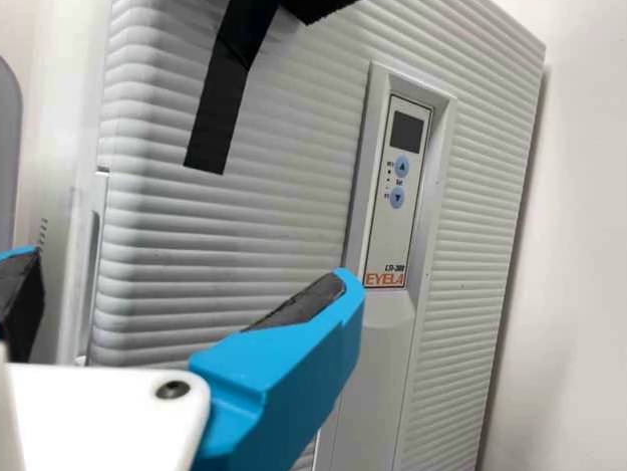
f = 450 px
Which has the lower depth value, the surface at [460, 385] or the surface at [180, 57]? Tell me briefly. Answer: The surface at [180, 57], I think.
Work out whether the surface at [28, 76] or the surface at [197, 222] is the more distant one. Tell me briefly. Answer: Farther: the surface at [28, 76]
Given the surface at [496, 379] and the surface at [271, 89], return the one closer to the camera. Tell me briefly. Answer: Looks like the surface at [271, 89].
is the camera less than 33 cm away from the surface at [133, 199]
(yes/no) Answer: yes
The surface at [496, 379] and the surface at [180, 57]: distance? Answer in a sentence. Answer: It's about 38.3 cm.
